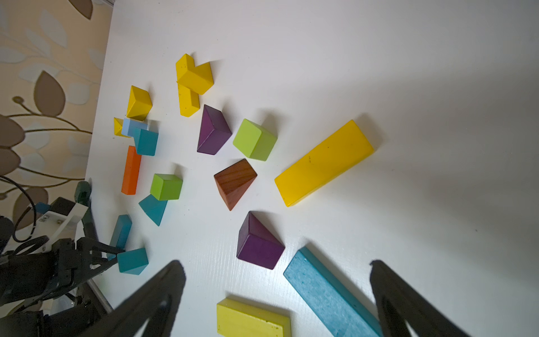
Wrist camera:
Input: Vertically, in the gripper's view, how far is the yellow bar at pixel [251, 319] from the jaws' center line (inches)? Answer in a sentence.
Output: Go 5.0 in down.
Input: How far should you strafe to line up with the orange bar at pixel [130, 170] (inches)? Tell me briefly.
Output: Roughly 11.0 in to the left.
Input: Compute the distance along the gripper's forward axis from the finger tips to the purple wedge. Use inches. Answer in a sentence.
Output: It's 2.8 in.
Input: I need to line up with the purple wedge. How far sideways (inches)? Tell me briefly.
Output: Roughly 0.6 in to the left for the purple wedge.
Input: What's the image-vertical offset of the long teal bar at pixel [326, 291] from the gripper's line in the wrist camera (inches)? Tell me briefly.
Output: Just 2.7 in down.
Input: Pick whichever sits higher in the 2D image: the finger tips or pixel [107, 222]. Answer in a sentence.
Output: Pixel [107, 222] is higher in the 2D image.
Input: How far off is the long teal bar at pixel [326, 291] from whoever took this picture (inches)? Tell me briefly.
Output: 6.1 in or so.
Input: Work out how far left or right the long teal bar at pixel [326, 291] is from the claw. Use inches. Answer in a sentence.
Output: My estimate is 1.7 in to the right.
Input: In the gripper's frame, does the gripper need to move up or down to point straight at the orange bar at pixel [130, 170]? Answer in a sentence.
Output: In the gripper's frame, the vertical direction toward the orange bar at pixel [130, 170] is down.
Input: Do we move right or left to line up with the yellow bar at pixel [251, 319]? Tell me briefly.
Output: Left for the yellow bar at pixel [251, 319].
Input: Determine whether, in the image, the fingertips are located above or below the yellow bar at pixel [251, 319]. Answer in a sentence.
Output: In the image, the fingertips are above the yellow bar at pixel [251, 319].
